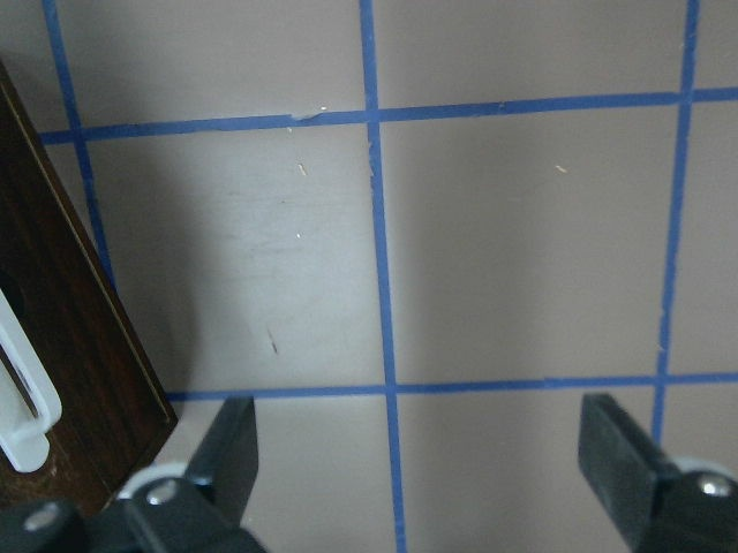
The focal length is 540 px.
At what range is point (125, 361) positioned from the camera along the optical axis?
1.485 feet

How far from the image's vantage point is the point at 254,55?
0.41 m

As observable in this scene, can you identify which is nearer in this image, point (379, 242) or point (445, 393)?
point (379, 242)

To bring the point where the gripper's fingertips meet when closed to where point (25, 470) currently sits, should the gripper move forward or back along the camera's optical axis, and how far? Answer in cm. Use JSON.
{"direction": "forward", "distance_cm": 16.3}

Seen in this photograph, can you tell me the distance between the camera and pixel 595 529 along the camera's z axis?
20.75 inches

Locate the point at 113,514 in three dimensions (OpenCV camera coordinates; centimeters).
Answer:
(-4.9, 4.5, 10.0)

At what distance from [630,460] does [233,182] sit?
0.38 meters

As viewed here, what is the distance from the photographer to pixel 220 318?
474 mm

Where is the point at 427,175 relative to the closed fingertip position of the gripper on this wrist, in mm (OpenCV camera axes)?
(27, -117, 269)

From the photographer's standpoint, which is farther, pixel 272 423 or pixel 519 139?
pixel 272 423

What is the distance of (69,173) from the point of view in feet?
1.43

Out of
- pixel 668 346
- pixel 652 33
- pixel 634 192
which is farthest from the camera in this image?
pixel 668 346

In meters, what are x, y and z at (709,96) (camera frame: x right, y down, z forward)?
(0.247, -0.133, 0.401)

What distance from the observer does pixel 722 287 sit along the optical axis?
17.55 inches

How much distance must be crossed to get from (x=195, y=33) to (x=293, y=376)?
29.1 centimetres

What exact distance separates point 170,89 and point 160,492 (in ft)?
1.27

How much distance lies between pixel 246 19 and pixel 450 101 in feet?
0.54

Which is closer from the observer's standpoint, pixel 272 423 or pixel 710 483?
pixel 710 483

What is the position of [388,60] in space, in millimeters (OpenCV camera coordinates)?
(7, -160, 403)

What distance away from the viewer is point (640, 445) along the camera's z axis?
0.377ft

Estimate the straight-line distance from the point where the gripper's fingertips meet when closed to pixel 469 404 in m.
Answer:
0.35

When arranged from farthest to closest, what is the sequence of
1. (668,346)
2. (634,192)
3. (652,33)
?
(668,346), (634,192), (652,33)

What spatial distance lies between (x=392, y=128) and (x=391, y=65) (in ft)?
0.15

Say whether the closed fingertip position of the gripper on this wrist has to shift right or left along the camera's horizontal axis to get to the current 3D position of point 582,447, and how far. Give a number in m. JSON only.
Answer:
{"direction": "right", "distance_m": 0.043}

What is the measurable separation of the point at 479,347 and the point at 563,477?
6.30 inches

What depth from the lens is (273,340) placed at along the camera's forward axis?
1.569 feet

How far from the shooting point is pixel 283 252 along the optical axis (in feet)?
1.49
